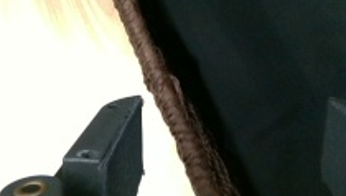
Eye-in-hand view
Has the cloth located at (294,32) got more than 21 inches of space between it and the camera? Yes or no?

No.

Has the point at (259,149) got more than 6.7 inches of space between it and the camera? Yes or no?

Yes.

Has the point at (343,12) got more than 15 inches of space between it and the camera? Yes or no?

No.

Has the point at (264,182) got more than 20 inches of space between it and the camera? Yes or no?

No.

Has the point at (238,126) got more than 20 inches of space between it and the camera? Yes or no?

No.

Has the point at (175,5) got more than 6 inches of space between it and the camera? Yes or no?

Yes.

